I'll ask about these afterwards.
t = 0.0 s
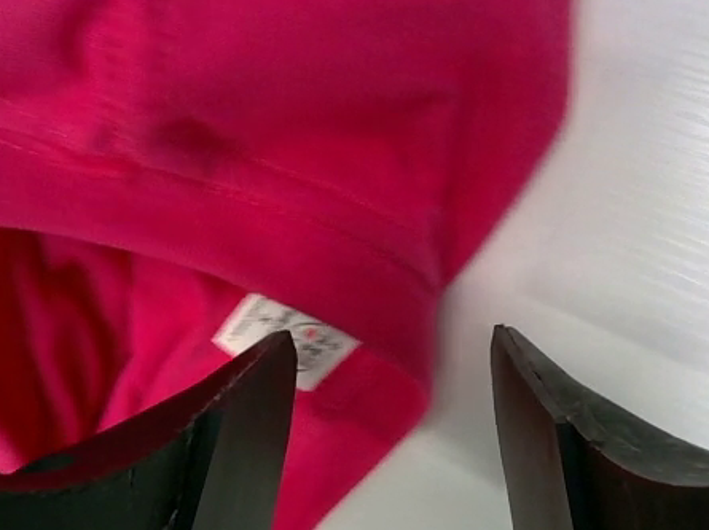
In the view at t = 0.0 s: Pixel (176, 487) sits 7.9 centimetres from the camera.
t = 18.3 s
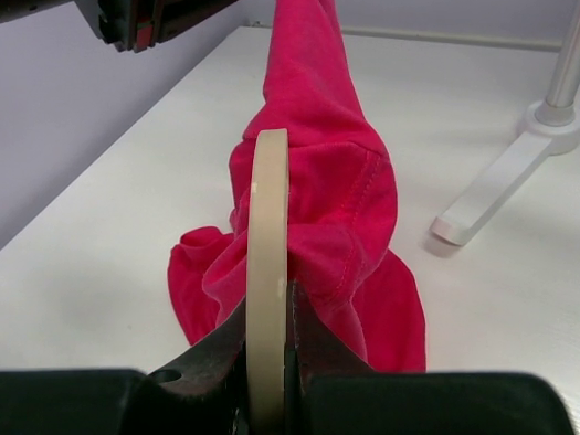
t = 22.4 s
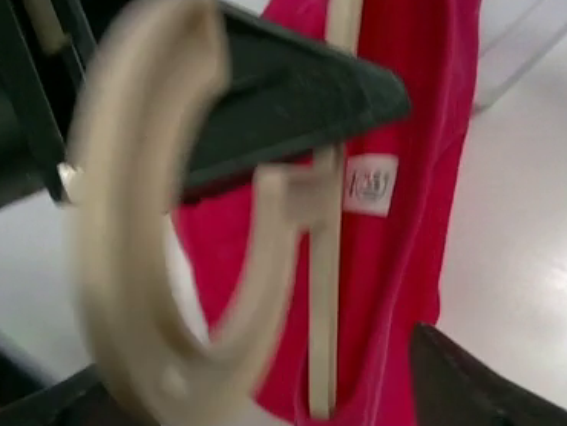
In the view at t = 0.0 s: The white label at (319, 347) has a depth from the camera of 17.4 centimetres.
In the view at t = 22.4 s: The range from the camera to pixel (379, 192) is 19.4 centimetres.
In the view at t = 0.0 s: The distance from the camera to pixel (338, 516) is 18.7 centimetres.
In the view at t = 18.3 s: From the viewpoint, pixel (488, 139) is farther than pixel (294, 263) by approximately 31.4 centimetres.
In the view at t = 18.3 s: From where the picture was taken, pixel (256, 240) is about 9.0 centimetres away.
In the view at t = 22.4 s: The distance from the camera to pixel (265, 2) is 58.5 centimetres.
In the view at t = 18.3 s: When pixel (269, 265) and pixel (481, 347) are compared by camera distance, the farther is pixel (481, 347).
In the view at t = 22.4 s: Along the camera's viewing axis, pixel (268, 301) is 12.6 centimetres out.
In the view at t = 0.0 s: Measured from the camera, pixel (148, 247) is 15.8 centimetres away.
